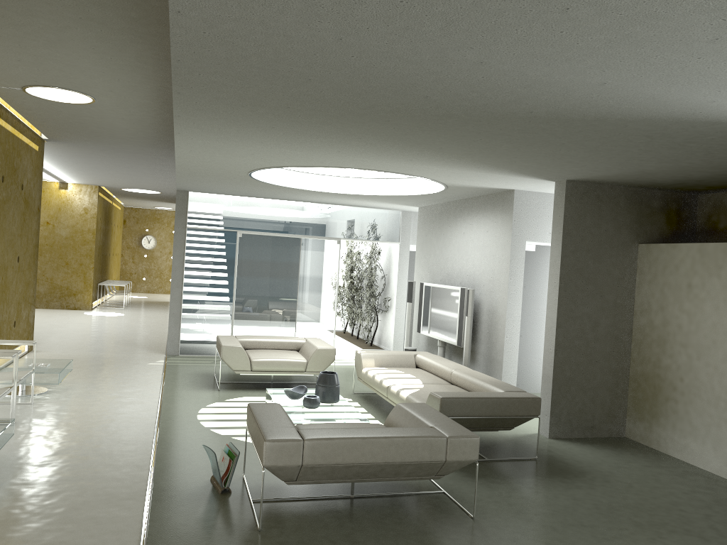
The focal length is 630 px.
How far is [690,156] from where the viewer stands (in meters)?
4.93

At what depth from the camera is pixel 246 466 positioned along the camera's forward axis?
5.09 metres

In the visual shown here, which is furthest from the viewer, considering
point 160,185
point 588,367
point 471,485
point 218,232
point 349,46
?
point 160,185

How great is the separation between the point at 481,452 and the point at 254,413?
2.44 meters

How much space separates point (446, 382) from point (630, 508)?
2669mm

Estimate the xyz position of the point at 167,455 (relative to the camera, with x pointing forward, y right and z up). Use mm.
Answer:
(5229, -1625, -1524)

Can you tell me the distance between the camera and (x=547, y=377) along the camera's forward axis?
21.8 feet

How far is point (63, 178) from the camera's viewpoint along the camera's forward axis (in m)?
15.3

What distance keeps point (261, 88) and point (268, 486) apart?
285cm

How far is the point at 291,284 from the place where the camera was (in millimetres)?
10786

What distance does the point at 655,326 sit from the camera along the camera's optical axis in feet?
21.3

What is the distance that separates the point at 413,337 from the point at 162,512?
22.0ft

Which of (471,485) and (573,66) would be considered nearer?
(573,66)

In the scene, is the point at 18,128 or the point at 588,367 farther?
the point at 18,128

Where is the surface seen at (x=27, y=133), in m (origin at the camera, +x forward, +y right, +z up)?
(8.79, -4.69, 1.95)

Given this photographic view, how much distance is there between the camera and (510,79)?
10.7 feet

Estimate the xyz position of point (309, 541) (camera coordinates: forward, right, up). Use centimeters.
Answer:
(380, -32, -163)

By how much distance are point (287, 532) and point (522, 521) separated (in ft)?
5.31

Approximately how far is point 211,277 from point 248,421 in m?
6.10

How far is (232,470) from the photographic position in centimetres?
451

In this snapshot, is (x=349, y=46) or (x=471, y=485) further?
(x=471, y=485)

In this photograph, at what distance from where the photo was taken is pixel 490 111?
3.95m

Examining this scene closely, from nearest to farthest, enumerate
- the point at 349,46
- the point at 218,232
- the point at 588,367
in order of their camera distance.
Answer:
the point at 349,46 → the point at 588,367 → the point at 218,232
